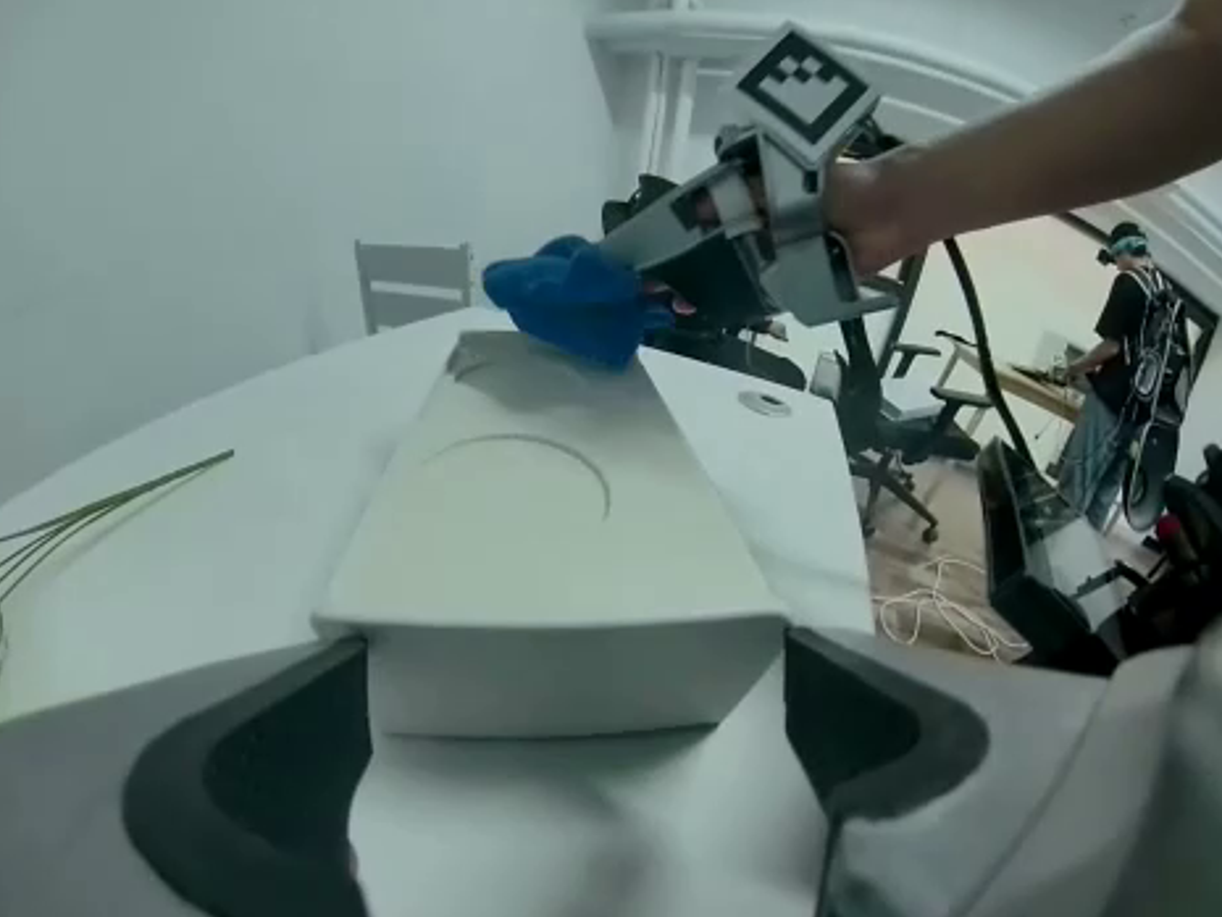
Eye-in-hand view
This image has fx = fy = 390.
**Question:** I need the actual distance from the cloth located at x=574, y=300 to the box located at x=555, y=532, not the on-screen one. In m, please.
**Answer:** 0.153 m

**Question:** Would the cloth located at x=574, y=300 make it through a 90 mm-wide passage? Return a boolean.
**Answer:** True

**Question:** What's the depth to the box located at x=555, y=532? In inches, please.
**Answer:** 5.1 in

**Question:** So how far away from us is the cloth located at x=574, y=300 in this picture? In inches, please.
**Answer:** 9.1 in

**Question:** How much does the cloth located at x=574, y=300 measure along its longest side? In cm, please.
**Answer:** 9.9 cm

